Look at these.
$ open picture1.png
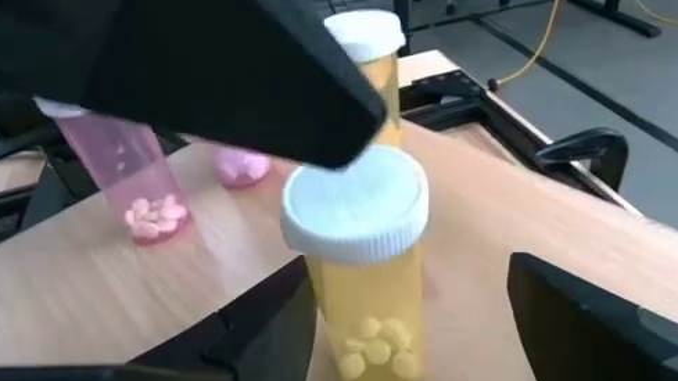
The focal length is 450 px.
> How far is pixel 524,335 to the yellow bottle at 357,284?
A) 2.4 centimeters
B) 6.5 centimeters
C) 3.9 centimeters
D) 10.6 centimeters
C
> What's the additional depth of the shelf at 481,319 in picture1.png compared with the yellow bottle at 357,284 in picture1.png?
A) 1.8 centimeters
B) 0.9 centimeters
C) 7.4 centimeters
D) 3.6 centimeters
D
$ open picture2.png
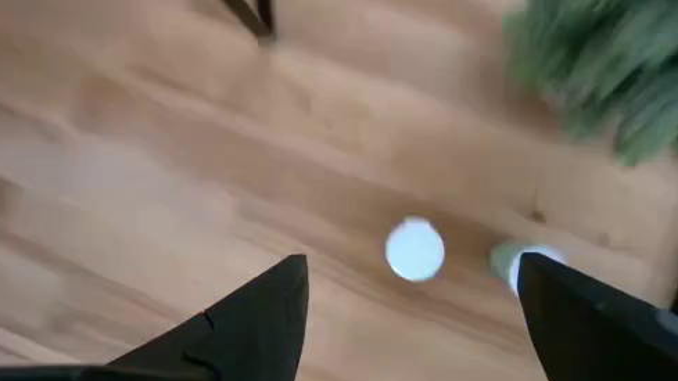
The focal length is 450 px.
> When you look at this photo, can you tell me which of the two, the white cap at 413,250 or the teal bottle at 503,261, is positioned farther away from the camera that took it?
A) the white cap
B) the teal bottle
B
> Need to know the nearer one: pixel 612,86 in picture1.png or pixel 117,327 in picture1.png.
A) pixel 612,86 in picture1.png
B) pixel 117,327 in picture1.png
B
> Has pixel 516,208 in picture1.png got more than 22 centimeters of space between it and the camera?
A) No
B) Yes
A
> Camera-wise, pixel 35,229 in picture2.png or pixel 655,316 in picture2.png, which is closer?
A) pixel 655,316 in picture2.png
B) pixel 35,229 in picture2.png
A
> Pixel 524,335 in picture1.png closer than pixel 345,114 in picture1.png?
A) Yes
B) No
B
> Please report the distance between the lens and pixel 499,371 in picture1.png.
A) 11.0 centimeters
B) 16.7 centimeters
A
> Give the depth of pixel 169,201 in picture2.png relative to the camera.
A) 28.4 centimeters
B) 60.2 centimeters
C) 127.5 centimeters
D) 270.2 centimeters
A
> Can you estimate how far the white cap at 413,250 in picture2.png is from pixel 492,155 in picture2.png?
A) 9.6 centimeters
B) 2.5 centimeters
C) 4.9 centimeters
A
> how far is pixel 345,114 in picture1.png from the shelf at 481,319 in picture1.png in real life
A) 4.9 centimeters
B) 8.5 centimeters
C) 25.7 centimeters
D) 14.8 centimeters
B
